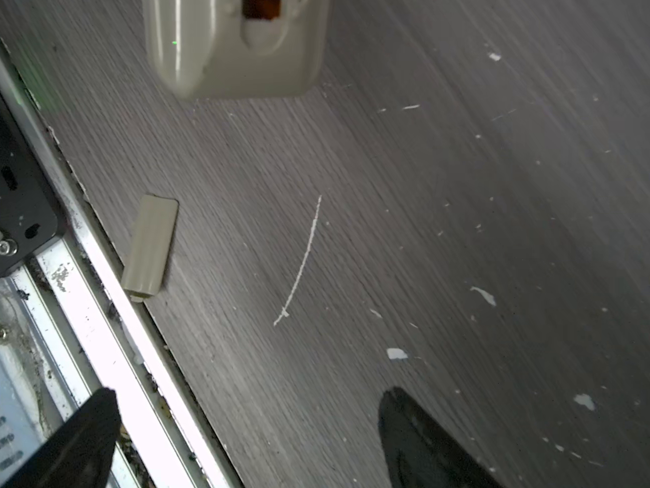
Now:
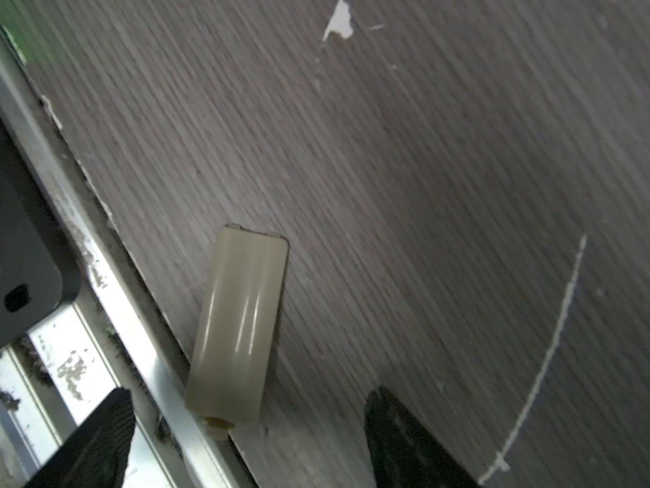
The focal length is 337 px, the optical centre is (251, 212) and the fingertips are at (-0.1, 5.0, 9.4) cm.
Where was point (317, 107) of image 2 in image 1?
[193, 133]
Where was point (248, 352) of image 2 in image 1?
[154, 257]
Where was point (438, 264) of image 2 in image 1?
[253, 211]
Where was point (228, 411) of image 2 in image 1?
[144, 288]
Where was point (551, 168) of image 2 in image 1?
[304, 163]
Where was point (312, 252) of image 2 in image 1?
[190, 207]
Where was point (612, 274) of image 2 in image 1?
[333, 214]
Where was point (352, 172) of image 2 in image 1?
[211, 166]
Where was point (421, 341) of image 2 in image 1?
[245, 251]
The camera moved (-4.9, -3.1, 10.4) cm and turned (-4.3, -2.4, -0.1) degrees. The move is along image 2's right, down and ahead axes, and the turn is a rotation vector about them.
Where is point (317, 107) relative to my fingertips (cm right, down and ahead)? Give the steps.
Match in image 1: (193, 133)
Lens distortion: small
Without the rotation = (193, 133) rotated by (4.3, 2.4, 0.1) degrees = (207, 106)
Disparity in x = 207 - 317 = -110 px
Pixels from centre = 207 - 251 = -44 px
Depth = (focal length * move right - pixels from centre * move ahead) / disparity = (337 * (-4.9) - (-44) * 10.4) / (-110) = (-1651.3 - (-457.6)) / (-110) = -1193.7 / (-110) = 10.9 cm
Right of the camera ≈ 2.1 cm
Down from the camera ≈ -3.1 cm
From the fingertips = (right, down, depth) - fingertips = (2.1, -3.1, 10.9) - (-0.1, 5.0, 9.4) = (2.2, -8.1, 1.5) cm
Would closing now pinch that exact spot? no
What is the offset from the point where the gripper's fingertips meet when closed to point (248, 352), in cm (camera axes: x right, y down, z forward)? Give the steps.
Match in image 1: (154, 257)
Lens distortion: small
Without the rotation = (154, 257) rotated by (4.3, 2.4, 0.1) degrees = (170, 231)
Disparity in y = 231 - 352 = -121 px
Pixels from centre = 231 - 212 = 19 px
Depth = (focal length * move down - pixels from centre * move ahead) / disparity = (337 * (-3.1) - 19 * 10.4) / (-121) = (-1044.7 - 197.6) / (-121) = -1242.3 / (-121) = 10.3 cm
Right of the camera ≈ -0.1 cm
Down from the camera ≈ 4.0 cm
From the fingertips = (right, down, depth) - fingertips = (-0.1, 4.0, 10.3) - (-0.1, 5.0, 9.4) = (0.0, -1.0, 0.9) cm
Would closing now pinch that exact spot? maybe
